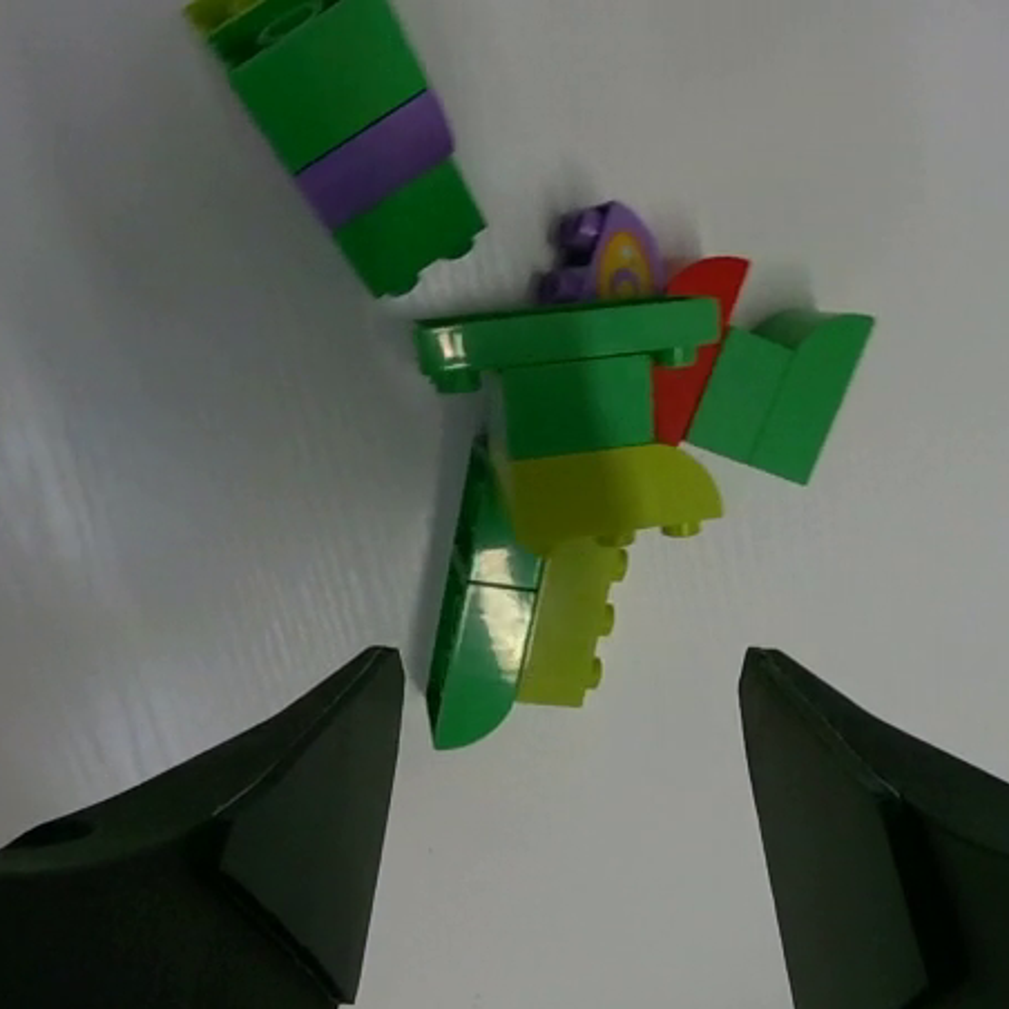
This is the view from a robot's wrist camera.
Trimming a strip off just one side edge, which side, left or right, would you crop to cut out the green brick located at x=572, y=407 but keep the purple brick located at x=402, y=143?
[A] left
[B] right
B

Pushing the green brick located at x=572, y=407 over toward the purple brick located at x=402, y=143: right or left, camera view?
[A] left
[B] right
A

